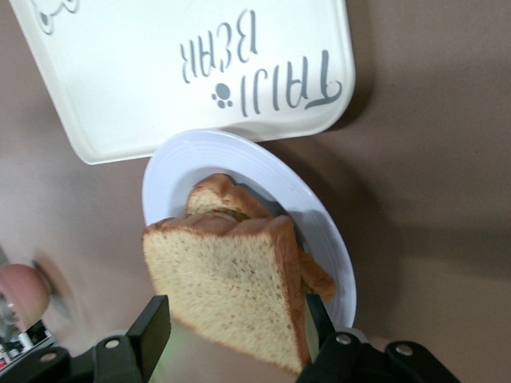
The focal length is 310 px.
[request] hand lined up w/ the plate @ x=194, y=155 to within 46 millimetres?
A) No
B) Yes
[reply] A)
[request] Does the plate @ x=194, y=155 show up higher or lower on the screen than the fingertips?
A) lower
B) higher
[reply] B)
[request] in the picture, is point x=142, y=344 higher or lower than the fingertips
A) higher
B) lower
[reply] B)
